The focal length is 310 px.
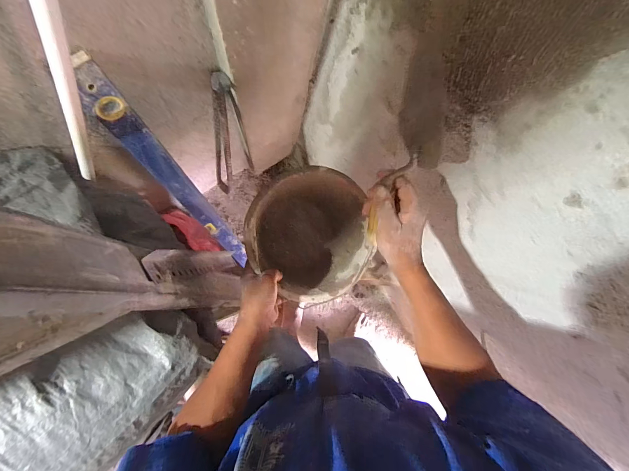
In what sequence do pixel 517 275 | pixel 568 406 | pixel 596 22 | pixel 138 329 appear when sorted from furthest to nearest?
1. pixel 568 406
2. pixel 517 275
3. pixel 138 329
4. pixel 596 22

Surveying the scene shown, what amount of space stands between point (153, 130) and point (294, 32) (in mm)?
363

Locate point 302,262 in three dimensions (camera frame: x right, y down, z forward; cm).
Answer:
(-2.9, 6.6, 74.6)

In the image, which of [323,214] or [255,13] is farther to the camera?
[323,214]

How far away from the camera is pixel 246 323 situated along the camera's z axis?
49.1 centimetres

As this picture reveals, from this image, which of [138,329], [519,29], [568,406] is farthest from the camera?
[568,406]

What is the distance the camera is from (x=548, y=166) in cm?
34.1

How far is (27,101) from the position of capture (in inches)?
16.86

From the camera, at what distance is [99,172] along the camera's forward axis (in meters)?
0.691

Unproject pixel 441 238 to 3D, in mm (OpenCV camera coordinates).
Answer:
(262, 6, 643)

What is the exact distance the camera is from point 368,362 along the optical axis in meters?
0.782

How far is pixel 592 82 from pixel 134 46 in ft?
1.789

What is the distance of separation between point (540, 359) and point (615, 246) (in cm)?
36.1

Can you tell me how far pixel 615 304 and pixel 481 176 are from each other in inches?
8.50

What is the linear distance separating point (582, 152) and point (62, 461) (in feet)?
2.233

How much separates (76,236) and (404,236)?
36.5 cm

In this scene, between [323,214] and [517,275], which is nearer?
[517,275]

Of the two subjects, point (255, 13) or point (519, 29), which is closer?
point (519, 29)

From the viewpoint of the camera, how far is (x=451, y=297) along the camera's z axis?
0.741 meters

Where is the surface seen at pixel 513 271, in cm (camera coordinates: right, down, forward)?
(32.2, 5.8, 50.4)

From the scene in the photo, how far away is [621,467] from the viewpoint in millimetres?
542

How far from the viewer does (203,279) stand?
0.533 m

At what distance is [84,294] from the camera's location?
0.260m
